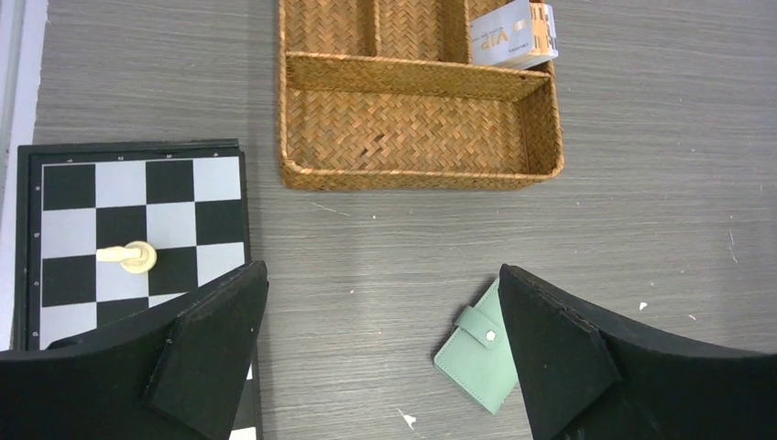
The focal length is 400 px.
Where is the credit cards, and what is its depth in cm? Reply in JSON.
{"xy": [512, 34], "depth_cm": 37.0}
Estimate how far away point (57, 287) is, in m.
0.29
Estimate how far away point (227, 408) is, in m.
0.11
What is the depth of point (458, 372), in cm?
36.2
